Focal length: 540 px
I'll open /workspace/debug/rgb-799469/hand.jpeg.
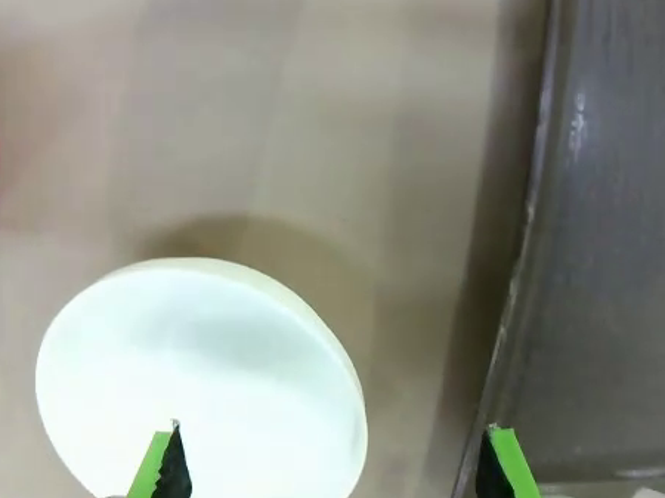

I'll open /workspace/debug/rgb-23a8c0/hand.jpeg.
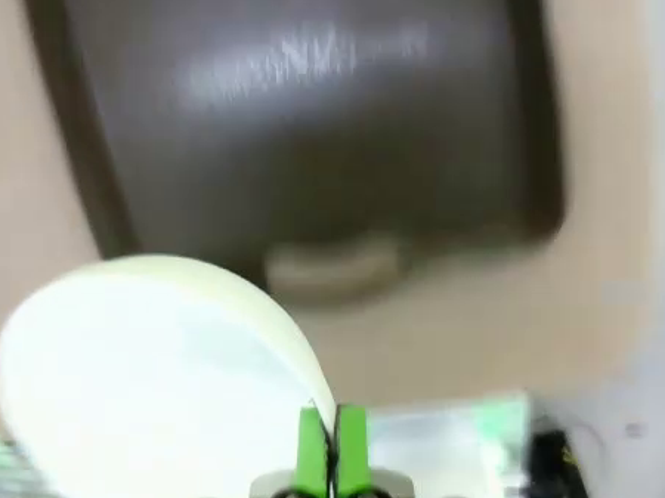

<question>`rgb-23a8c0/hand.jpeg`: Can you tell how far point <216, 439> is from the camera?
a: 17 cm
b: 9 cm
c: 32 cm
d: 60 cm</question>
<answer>a</answer>
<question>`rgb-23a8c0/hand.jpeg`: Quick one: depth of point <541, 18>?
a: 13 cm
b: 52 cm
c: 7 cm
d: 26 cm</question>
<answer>d</answer>
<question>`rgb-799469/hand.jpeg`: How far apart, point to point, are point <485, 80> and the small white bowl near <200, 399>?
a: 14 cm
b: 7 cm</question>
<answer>a</answer>
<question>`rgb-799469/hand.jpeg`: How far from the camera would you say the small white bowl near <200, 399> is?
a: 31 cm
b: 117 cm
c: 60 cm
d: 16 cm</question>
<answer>d</answer>
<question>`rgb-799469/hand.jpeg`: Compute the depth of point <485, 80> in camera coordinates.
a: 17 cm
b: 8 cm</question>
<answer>a</answer>
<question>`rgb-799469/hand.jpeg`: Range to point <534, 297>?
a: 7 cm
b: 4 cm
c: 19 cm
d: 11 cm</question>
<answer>c</answer>
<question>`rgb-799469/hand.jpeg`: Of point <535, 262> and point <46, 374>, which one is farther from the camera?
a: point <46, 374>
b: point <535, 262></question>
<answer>b</answer>
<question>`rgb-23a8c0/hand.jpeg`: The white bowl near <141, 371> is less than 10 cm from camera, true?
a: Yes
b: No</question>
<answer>b</answer>
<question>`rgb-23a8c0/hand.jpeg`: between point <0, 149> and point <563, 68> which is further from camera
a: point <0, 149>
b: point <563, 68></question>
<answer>a</answer>
